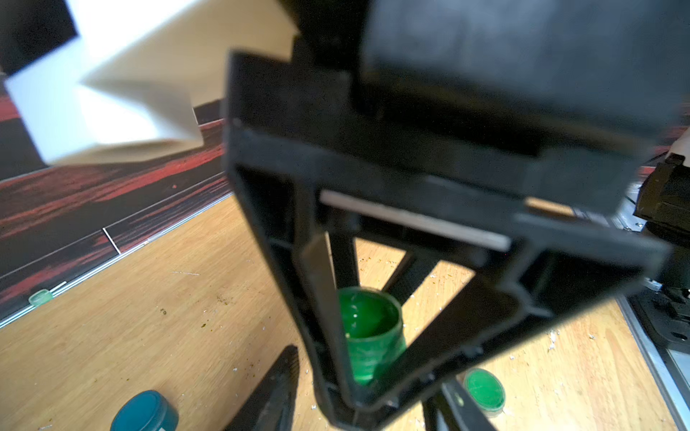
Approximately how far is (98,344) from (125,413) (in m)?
0.15

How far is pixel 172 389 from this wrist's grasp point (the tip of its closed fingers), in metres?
0.25

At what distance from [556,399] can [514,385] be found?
32 millimetres

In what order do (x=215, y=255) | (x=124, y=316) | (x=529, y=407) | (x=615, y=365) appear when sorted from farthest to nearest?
(x=215, y=255) → (x=124, y=316) → (x=615, y=365) → (x=529, y=407)

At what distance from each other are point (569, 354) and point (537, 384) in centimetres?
5.5

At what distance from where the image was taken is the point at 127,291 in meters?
0.34

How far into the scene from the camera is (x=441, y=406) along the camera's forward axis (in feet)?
0.22

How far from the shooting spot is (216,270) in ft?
1.20

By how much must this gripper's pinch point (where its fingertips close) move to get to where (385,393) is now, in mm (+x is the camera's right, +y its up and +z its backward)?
(8, 6, 30)

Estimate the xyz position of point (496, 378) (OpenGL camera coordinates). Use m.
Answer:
(0.129, -0.135, -0.217)

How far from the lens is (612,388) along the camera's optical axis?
0.709 feet

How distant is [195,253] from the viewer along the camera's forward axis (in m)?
0.40

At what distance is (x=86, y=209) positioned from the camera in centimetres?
38.2

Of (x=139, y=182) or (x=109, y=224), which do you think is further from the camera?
(x=139, y=182)

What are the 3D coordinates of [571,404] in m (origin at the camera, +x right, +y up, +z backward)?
(0.188, -0.151, -0.208)

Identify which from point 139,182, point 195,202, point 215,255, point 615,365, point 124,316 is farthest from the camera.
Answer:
point 195,202

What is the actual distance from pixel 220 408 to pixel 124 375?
0.12m

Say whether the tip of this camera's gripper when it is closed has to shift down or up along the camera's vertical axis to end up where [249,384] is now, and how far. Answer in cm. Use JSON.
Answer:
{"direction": "down", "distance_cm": 10.0}

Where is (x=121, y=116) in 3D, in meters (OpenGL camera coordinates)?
(-0.057, 0.024, -0.059)

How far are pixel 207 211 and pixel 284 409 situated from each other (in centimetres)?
53.0

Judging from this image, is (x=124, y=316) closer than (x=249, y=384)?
No

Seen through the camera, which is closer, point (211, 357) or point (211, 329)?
point (211, 357)

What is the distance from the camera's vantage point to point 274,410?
0.07m

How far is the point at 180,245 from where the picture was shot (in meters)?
0.42

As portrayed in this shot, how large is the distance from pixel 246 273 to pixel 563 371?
0.38m

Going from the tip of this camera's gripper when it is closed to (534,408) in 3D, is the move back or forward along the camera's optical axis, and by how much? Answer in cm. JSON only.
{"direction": "forward", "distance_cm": 11.2}

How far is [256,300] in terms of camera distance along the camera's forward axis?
1.038ft
